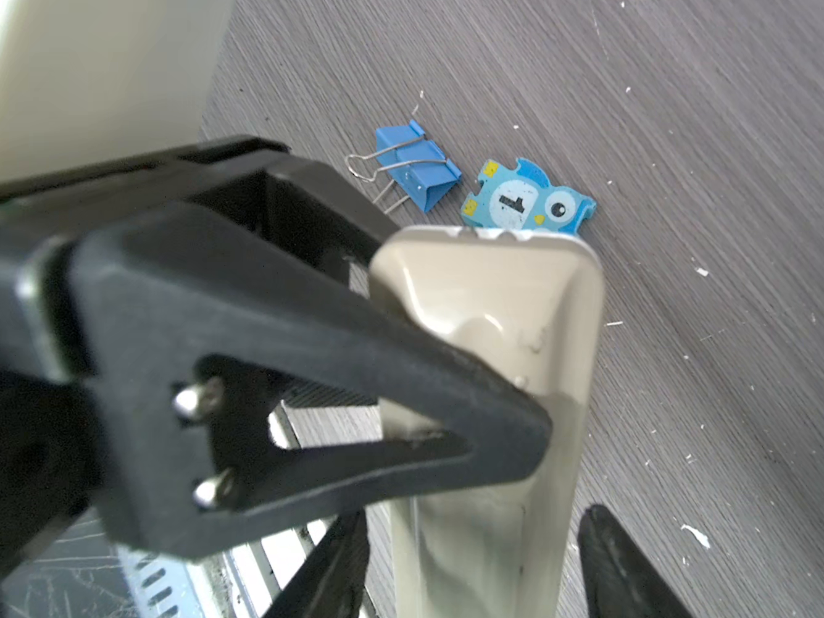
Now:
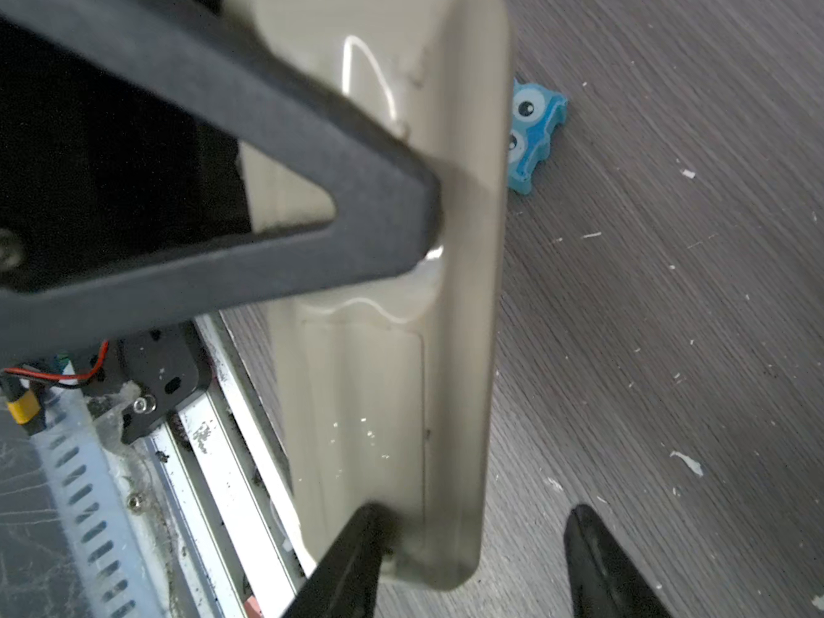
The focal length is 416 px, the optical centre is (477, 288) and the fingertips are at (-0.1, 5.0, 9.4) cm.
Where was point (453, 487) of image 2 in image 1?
[537, 604]
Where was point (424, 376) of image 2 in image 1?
[523, 532]
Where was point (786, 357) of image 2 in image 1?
[785, 444]
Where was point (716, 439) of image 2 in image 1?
[722, 515]
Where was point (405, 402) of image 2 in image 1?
[507, 551]
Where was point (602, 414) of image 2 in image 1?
[620, 488]
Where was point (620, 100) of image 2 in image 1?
[642, 200]
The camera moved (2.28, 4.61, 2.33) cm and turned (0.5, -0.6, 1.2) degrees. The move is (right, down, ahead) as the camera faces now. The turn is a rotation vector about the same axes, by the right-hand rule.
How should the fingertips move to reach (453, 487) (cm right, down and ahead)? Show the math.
Same point in image 1: (537, 604)
Lens distortion: small, but non-square pixels can throw off triangulation
Depth by eye ≈ 8.8 cm
Right of the camera ≈ -0.5 cm
Down from the camera ≈ 3.9 cm
Offset = (right, down, depth) - fingertips = (-0.5, 3.9, 8.8) - (-0.1, 5.0, 9.4) = (-0.4, -1.1, -0.6) cm
Would closing now pinch that exact spot? maybe
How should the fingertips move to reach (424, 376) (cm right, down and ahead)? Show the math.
Same point in image 1: (523, 532)
Lens distortion: small, but non-square pixels can throw off triangulation
Depth by eye ≈ 7.7 cm
Right of the camera = (x - centre x) · depth / focal length = (424 - 477) · 7.7 / 416 = -1.0 cm
Down from the camera = (y - centre y) · depth / focal length = (376 - 288) · 7.7 / 416 = 1.6 cm
Offset = (right, down, depth) - fingertips = (-1.0, 1.6, 7.7) - (-0.1, 5.0, 9.4) = (-0.9, -3.4, -1.7) cm
Would closing now pinch that exact spot? no
